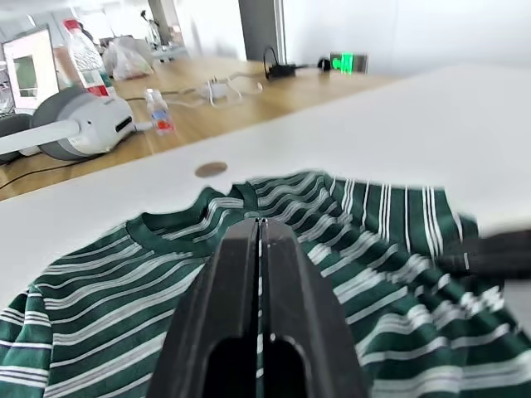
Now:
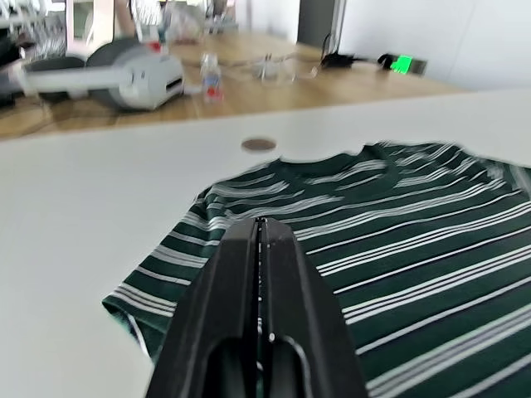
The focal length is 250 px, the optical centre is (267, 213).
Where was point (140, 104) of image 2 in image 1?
[93, 150]
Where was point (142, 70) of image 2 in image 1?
[87, 118]
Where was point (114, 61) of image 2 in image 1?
[59, 115]
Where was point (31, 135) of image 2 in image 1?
out of view
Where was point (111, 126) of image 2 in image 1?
[67, 176]
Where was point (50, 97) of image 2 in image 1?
[3, 158]
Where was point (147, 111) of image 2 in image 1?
[101, 154]
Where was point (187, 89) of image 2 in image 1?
[139, 126]
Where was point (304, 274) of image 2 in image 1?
on the gripper
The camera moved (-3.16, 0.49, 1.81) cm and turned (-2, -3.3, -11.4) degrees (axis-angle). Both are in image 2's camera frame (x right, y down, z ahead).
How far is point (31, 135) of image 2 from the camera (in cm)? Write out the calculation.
Same point in image 1: out of view, so can't triangulate
Depth ≈ 36.4 cm
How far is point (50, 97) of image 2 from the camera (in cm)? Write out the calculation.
Same point in image 1: (3, 158)
Lens distortion: small
With the camera's turn undone = (3, 158) rotated by (2, 3.3, 11.4) degrees = (45, 104)
Parallax in y = 104 − 97 = 7 px, too small to triangulate
Depth ≈ 44.9 cm
